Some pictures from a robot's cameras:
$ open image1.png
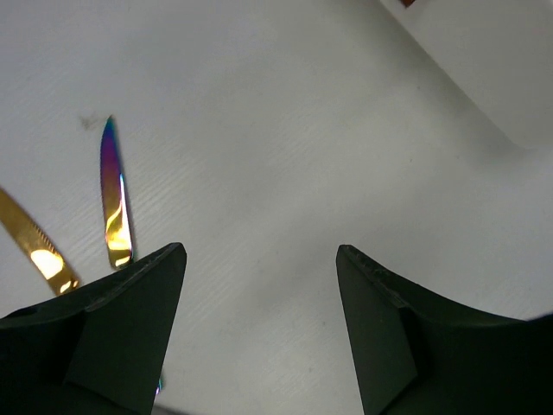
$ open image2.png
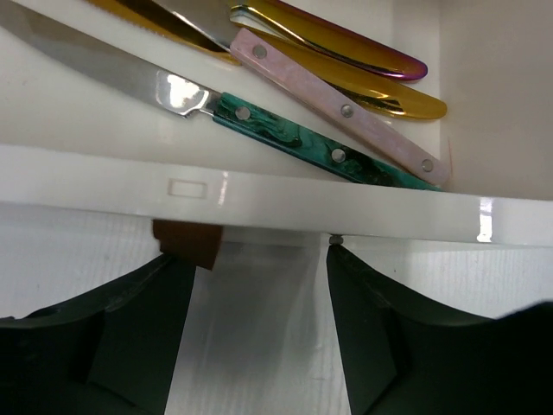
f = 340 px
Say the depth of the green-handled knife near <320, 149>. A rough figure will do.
6 in

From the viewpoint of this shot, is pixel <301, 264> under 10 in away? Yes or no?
Yes

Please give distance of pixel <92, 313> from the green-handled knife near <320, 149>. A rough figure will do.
4 in

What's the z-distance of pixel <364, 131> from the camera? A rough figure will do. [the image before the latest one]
11 in

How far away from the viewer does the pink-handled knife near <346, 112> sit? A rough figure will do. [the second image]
6 in

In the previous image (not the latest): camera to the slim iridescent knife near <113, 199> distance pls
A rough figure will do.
10 in

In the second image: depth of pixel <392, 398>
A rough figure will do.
3 in

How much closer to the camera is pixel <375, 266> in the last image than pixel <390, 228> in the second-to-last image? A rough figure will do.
5 in

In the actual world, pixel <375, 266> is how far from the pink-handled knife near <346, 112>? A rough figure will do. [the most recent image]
3 in

